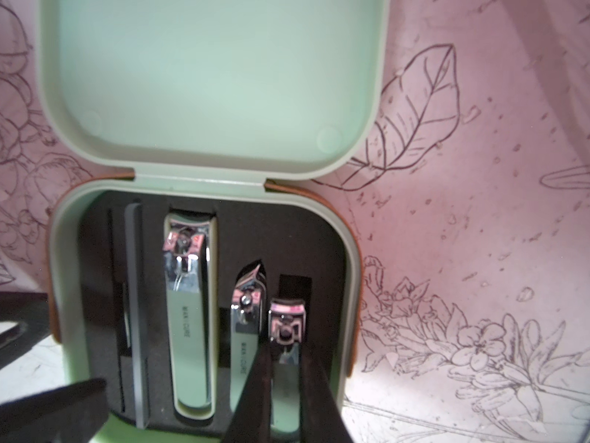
Distance between the surface at <561, 17> and the smallest at pixel <285, 324> please
Answer in m. Format: JSON -> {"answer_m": 0.133}
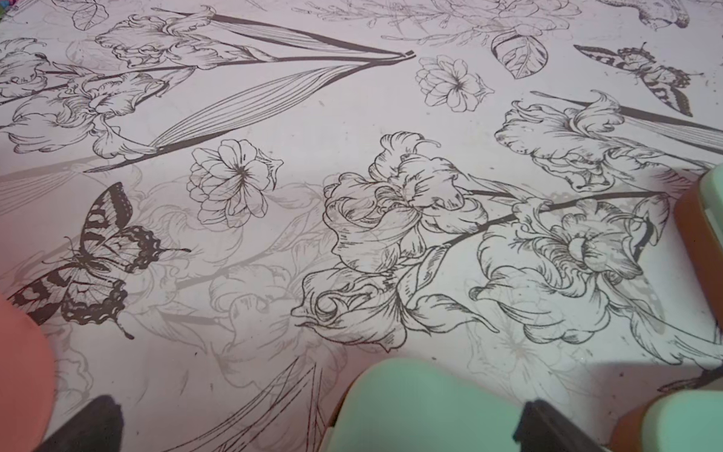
Distance between the surface at <118, 151> and the surface at <479, 106> please
Answer in m. Format: JSON -> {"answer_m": 0.244}
